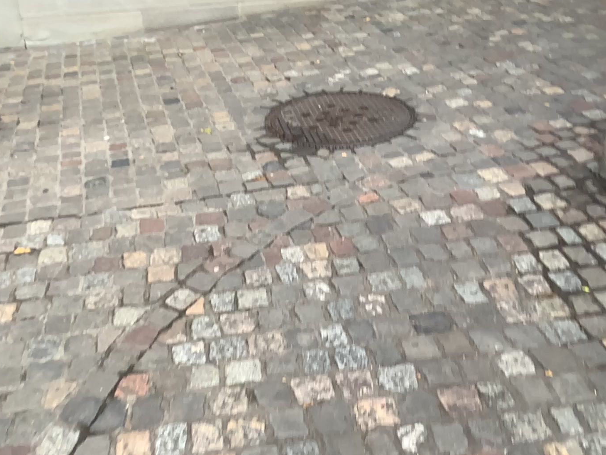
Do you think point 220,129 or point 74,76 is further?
point 74,76

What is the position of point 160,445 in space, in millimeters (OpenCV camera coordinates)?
(-346, 530, 1729)

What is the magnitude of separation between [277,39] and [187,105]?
1.26m

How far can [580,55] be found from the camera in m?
3.97

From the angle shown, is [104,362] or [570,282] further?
[570,282]

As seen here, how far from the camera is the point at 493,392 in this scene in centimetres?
187

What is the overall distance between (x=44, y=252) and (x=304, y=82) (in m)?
1.90

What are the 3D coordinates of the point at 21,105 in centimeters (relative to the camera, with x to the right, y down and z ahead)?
(-151, -65, 375)

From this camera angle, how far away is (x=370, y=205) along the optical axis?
106 inches

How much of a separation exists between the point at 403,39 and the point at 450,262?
2501mm

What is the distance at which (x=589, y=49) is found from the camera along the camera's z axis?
4033 mm

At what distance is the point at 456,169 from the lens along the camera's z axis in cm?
291

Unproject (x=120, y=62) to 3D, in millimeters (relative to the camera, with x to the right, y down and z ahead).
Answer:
(-1145, -1037, 4389)

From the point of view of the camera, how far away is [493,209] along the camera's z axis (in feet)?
8.66

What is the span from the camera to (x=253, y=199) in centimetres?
276

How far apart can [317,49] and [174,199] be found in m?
2.02

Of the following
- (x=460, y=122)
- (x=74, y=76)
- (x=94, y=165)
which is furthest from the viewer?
(x=74, y=76)

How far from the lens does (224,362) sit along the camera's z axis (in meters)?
1.98

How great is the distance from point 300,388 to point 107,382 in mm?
523

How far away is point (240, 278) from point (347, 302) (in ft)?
1.20

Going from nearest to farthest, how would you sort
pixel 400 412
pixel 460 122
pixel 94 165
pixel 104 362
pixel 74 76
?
pixel 400 412, pixel 104 362, pixel 94 165, pixel 460 122, pixel 74 76

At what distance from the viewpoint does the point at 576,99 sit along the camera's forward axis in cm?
351

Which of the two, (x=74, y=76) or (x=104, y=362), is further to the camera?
(x=74, y=76)
